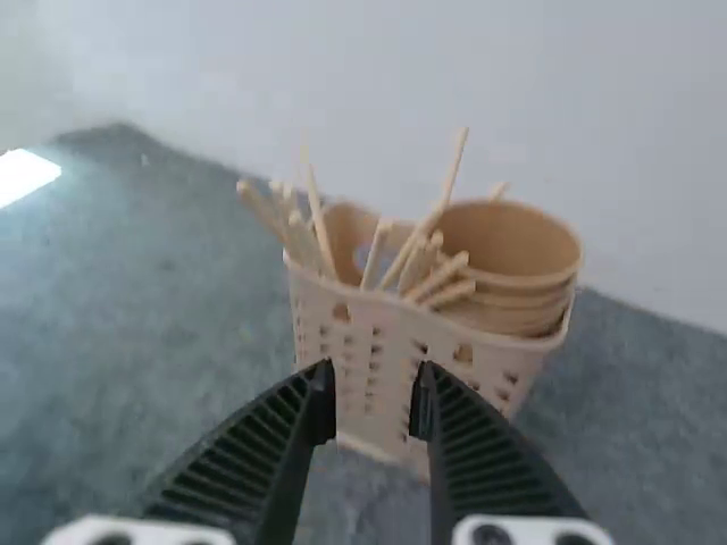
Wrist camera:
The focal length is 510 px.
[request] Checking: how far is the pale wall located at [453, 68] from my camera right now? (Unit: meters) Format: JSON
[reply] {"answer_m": 0.467}
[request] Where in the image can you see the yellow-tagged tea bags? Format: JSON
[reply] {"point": null}
